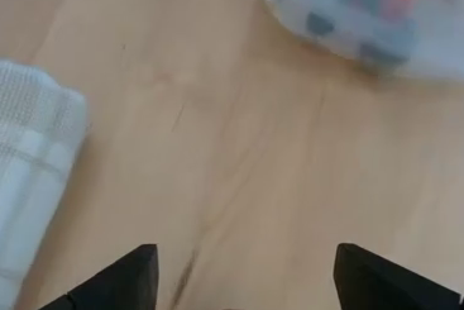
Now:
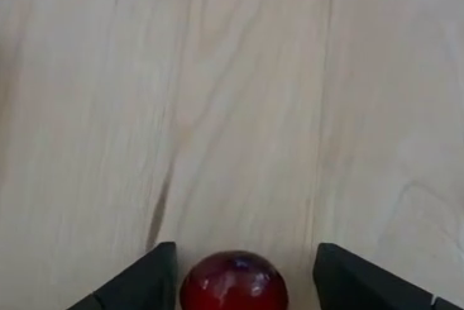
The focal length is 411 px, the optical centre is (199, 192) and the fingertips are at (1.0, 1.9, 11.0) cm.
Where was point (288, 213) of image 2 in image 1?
[269, 291]
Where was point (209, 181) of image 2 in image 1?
[219, 264]
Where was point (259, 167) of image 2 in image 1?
[251, 261]
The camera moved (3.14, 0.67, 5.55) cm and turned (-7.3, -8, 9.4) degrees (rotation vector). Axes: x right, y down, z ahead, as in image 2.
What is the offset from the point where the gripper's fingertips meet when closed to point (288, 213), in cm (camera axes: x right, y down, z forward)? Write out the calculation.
In image 1: (269, 291)
Lens distortion: small
Without the rotation = (269, 291) rotated by (7.3, 8, -9.4) degrees = (339, 222)
Disparity in x = 339 − 288 = 51 px
Pixels from centre = 339 − 199 = 140 px
Depth = (focal length × move right − pixels from centre × move ahead) ÷ disparity = (411 × 3.14 − 140 × 5.55) ÷ 51 = (1290.54 − 777) ÷ 51 = 513.54 ÷ 51 = 10.1 cm
Right of the camera = (x − centre x) × depth ÷ focal length = (288 − 199) × 10.1 ÷ 411 = 2.2 cm
Down from the camera = (y − centre y) × depth ÷ focal length = (213 − 192) × 10.1 ÷ 411 = 0.5 cm
Offset = (right, down, depth) − fingertips = (2.2, 0.5, 10.1) − (1.0, 1.9, 11.0) = (1.2, -1.4, -0.9) cm
Between the fingers? maybe
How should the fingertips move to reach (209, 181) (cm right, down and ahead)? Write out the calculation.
In image 1: (219, 264)
Lens distortion: small
Without the rotation = (219, 264) rotated by (7.3, 8, -9.4) degrees = (284, 203)
Disparity in x = 284 − 209 = 75 px
Pixels from centre = 284 − 199 = 85 px
Depth = (focal length × move right − pixels from centre × move ahead) ÷ disparity = (411 × 3.14 − 85 × 5.55) ÷ 75 = (1290.54 − 471.75) ÷ 75 = 818.79 ÷ 75 = 10.9 cm
Right of the camera = (x − centre x) × depth ÷ focal length = (209 − 199) × 10.9 ÷ 411 = 0.3 cm
Down from the camera = (y − centre y) × depth ÷ focal length = (181 − 192) × 10.9 ÷ 411 = -0.3 cm
Offset = (right, down, depth) − fingertips = (0.3, -0.3, 10.9) − (1.0, 1.9, 11.0) = (-0.7, -2.2, -0.1) cm
Between the fingers? no
